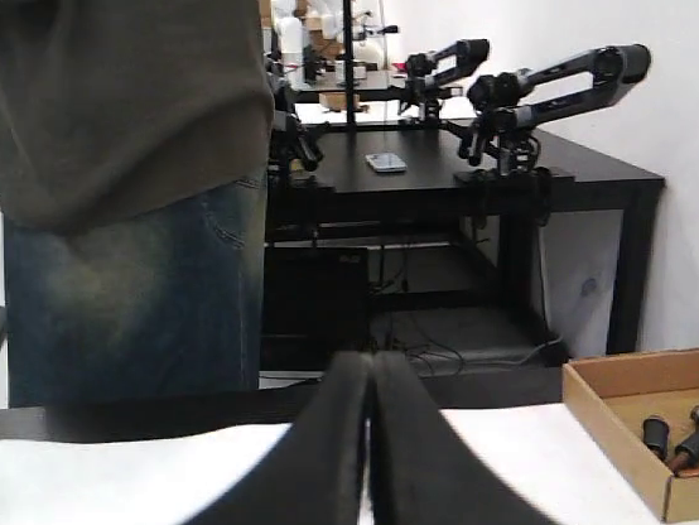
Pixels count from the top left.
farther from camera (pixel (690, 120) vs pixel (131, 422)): Pixel (690, 120)
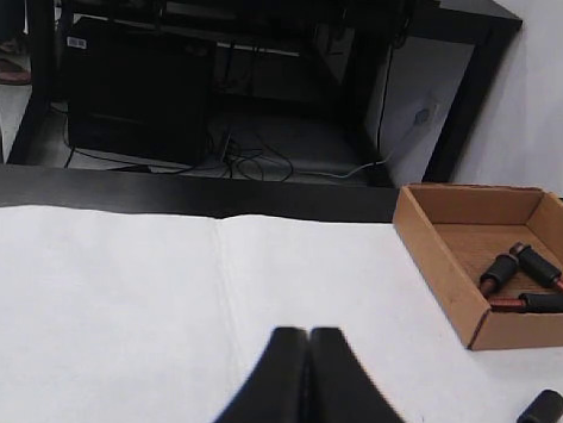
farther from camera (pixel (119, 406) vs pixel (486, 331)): Pixel (486, 331)
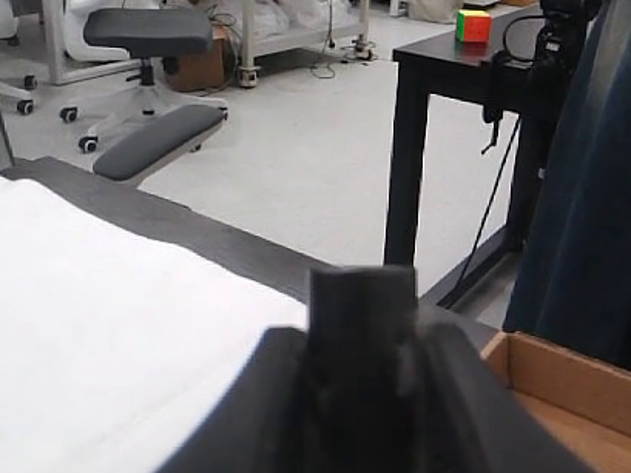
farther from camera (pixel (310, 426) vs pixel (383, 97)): Pixel (383, 97)
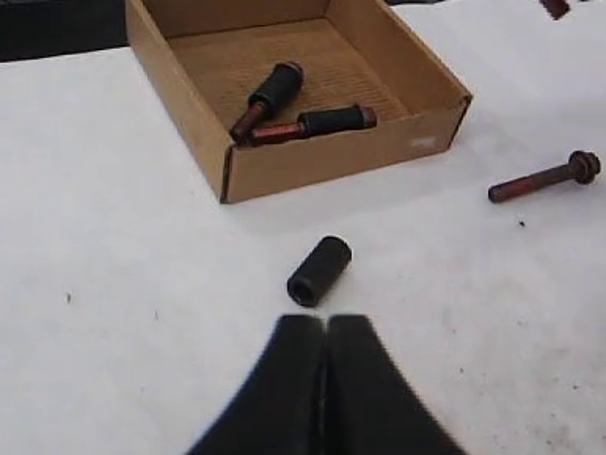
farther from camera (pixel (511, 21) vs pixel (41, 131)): Pixel (511, 21)
